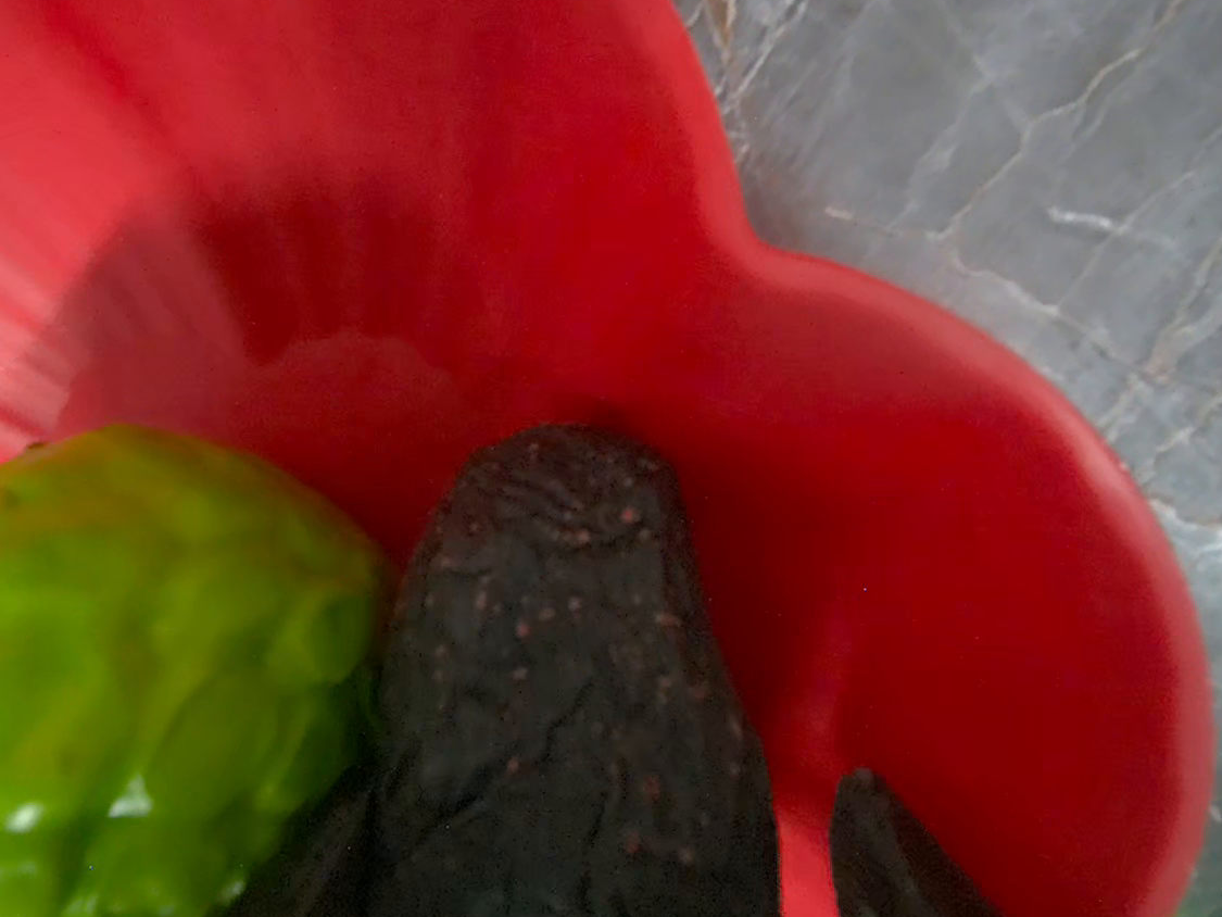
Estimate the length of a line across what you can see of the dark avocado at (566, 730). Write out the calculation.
Actual size ≈ 4.3 cm
Endpoints: (377, 730), (753, 730)
Size in pixels = 753 - 377 = 376 px
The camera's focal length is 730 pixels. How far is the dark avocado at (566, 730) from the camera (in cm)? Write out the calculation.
Depth = focal length × actual size / size in pixels = 730 × 4.3 / 376 = 8.3 cm
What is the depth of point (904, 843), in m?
0.076
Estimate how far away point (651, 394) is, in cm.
10.0
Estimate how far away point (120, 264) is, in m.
0.118
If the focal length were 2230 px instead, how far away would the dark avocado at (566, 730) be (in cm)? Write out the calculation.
Depth = focal length × actual size / size in pixels = 2230 × 4.3 / 376 = 25.5 cm
